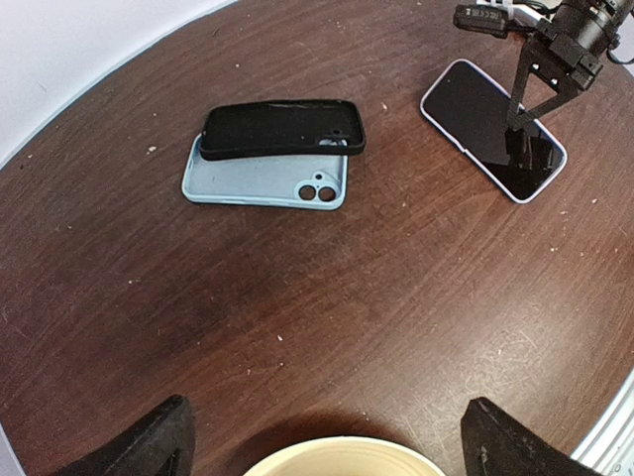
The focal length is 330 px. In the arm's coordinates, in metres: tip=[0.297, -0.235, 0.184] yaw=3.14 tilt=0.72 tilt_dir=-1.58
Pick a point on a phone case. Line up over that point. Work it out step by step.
Phone case: at (275, 180)
Where the gripper would land: (327, 375)
Gap right in the image ≈ -0.048 m
Gap up in the image ≈ 0.169 m
Image right, in the arm's axes = (cos(yaw), sin(yaw)) = (cos(3.14), sin(3.14)) = (-1.000, 0.002)
Image up, in the arm's axes = (-sin(yaw), cos(yaw)) = (-0.002, -1.000)
Move = gap right × image right + gap up × image up = -0.048 × (-1.000, 0.002) + 0.169 × (-0.002, -1.000) = (0.048, -0.169) m
Target = tip + move = (0.297, -0.235) + (0.048, -0.169) = (0.345, -0.404) m
Length of the move = √(0.048² + (-0.169)²) = 0.176 m
Lined up to begin with (within 0.02 m)? 0.176 ≥ 0.02, so no
